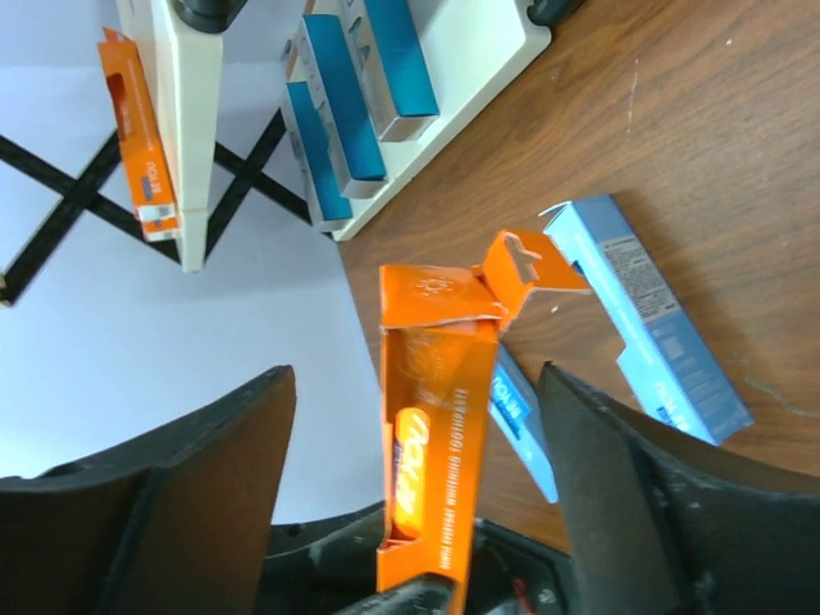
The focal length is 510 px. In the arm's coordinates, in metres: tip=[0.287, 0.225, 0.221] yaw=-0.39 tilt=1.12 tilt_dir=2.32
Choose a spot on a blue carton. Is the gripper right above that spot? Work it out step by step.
Blue carton: pixel (679, 383)
Going straight down, the gripper lands at: (804, 256)
Offset right in the picture ≈ -0.021 m
Offset up in the picture ≈ -0.075 m
Picture right, in the arm's axes = (cos(yaw), sin(yaw)) = (cos(-0.39), sin(-0.39)) = (0.925, -0.380)
Picture up, in the arm's axes = (-sin(yaw), cos(yaw)) = (0.380, 0.925)
Move = offset right · picture right + offset up · picture up = -0.021 · (0.925, -0.380) + (-0.075) · (0.380, 0.925) = (-0.048, -0.061) m
Target = tip + move = (0.287, 0.225) + (-0.048, -0.061) = (0.239, 0.164) m
Distance to move = √((-0.048)² + (-0.061)²) = 0.078 m
Lined up (within 0.02 m)? 0.078 ≥ 0.02, so no
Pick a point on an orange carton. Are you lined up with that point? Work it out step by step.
Orange carton: pixel (141, 146)
Going straight down, the gripper lands at: (804, 256)
Offset right in the picture ≈ -0.424 m
Offset up in the picture ≈ 0.009 m
Picture right, in the arm's axes = (cos(yaw), sin(yaw)) = (cos(-0.39), sin(-0.39)) = (0.925, -0.380)
Picture up, in the arm's axes = (-sin(yaw), cos(yaw)) = (0.380, 0.925)
Move = offset right · picture right + offset up · picture up = -0.424 · (0.925, -0.380) + 0.009 · (0.380, 0.925) = (-0.389, 0.169) m
Target = tip + move = (0.287, 0.225) + (-0.389, 0.169) = (-0.102, 0.394) m
Distance to move = √((-0.389)² + 0.169²) = 0.424 m
Lined up (within 0.02 m)? 0.424 ≥ 0.02, so no
